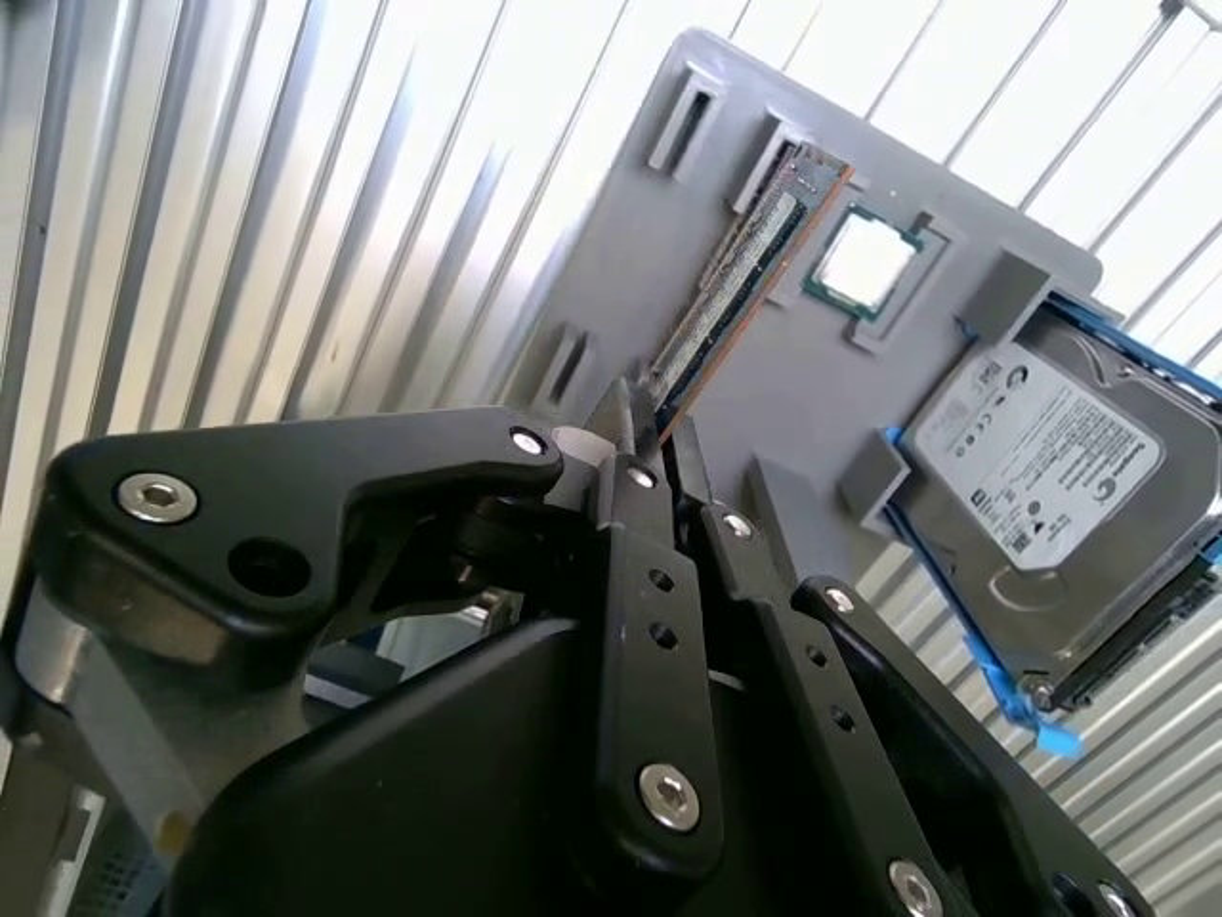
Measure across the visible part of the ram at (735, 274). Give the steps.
Actual size: about 5.2 cm
Edges: (653, 395), (822, 149)
Apparent size = sqrt((822 - 653)^2 + (395 - 149)^2) = 298 px
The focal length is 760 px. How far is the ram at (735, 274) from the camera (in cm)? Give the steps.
Depth = focal length * actual size / apparent size = 760 * 5.2 / 298 = 13.3 cm
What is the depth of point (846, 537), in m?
0.385
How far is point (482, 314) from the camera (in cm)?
33.1
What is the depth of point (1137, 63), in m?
0.288
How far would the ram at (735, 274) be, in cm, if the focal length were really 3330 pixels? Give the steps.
Depth = focal length * actual size / apparent size = 3330 * 5.2 / 298 = 58.1 cm
